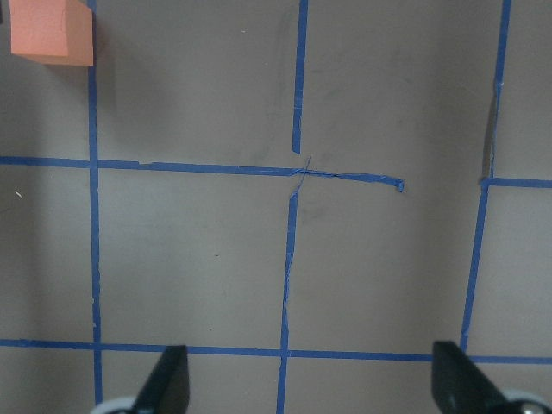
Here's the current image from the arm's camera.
Q1. What's the camera's distance to the point at (254, 17) (mm)? Answer in JSON.
A1. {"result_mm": 460}

Q2. Estimate the camera's range to the point at (503, 110). Give it in mm. Answer in JSON.
A2. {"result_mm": 481}

Q3. Of the point at (89, 353) and the point at (89, 46), which lies nearer to the camera? Answer in JSON.
A3. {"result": "point at (89, 46)"}

Q4. Could you estimate how far the point at (225, 172) is from the camera (mm)? Answer in JSON.
A4. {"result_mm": 489}

Q5. How far back from the lens is the point at (336, 330) (mm)? Answer in JSON.
A5. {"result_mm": 525}

Q6. So is the point at (437, 63) further from the camera than 300 millimetres, would you say? Answer in JSON.
A6. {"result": true}

